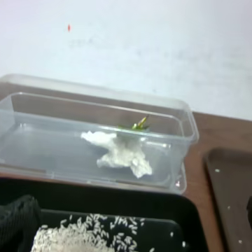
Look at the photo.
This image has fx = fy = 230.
Determine the axial distance between the fingertips and the tub at (x=22, y=133). Answer in cm.
20.0 centimeters
I need to center on the tub at (x=22, y=133). Shift left or right?
Left
